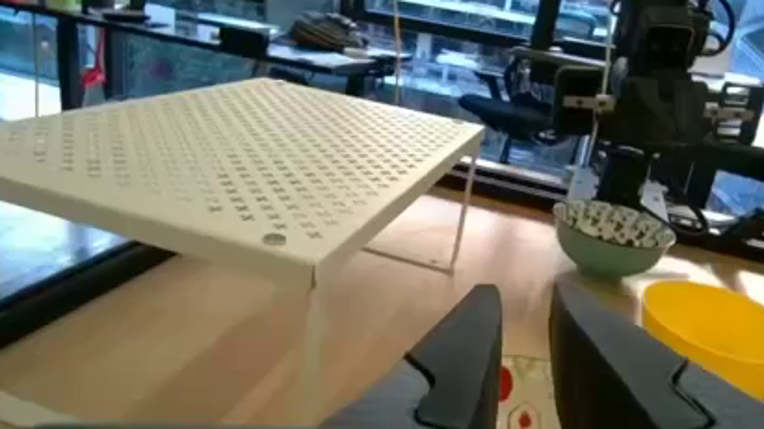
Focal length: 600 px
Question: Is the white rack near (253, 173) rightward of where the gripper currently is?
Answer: no

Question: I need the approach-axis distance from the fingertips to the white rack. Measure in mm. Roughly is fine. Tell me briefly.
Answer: Roughly 211 mm ahead of the tips.

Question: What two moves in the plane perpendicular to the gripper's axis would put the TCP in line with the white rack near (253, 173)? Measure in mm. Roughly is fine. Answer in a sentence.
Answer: You'd move 119 mm left and 39 mm down.

